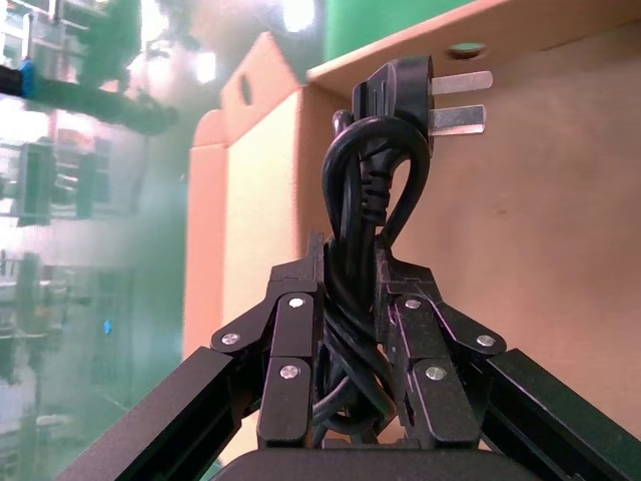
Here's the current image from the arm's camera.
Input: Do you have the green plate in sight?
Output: no
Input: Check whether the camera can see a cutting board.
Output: no
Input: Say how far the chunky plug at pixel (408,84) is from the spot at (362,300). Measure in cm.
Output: 7.3 cm
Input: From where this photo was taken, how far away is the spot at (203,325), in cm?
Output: 40.4 cm
